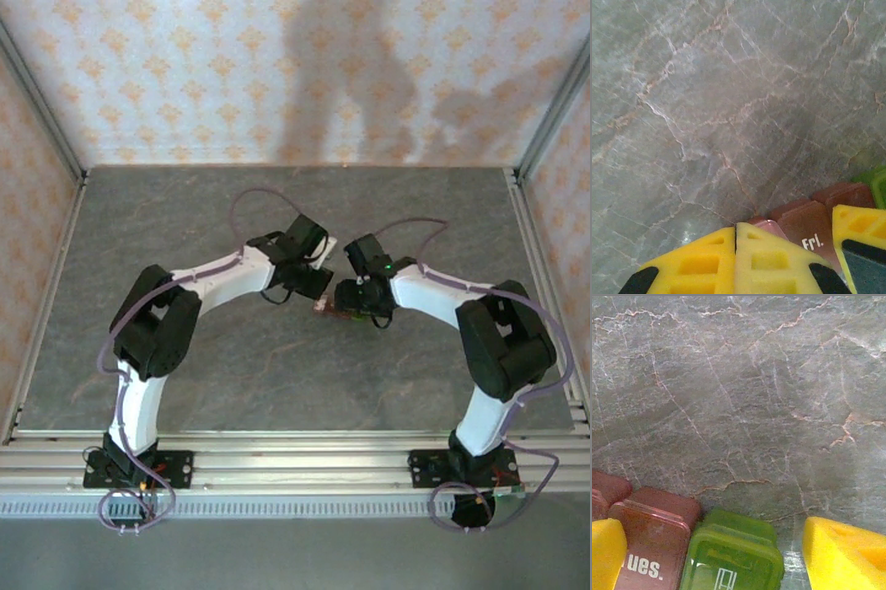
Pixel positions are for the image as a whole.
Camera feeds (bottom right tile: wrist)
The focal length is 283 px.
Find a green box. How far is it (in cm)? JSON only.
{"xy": [729, 567], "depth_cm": 8.4}
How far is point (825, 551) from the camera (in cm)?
7.7
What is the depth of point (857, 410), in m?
0.096
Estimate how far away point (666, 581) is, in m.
0.090
